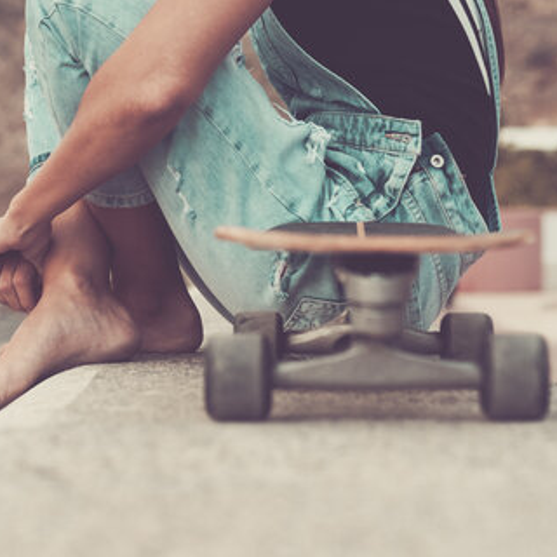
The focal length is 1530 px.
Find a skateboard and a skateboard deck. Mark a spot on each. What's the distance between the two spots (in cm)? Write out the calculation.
Skateboard: pixel (373, 328), depth ≈ 111.5 cm
Skateboard deck: pixel (368, 237), depth ≈ 109.7 cm
Offset in the image plane ≈ 6.6 cm
Depth offset = 111.5 − 109.7 = 1.8 cm
Distance = √(offset in the image plane² + depth offset²) = √(6.6² + 1.8²) = 6.8 cm
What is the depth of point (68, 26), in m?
1.334
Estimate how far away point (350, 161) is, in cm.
137.4
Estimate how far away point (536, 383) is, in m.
1.118
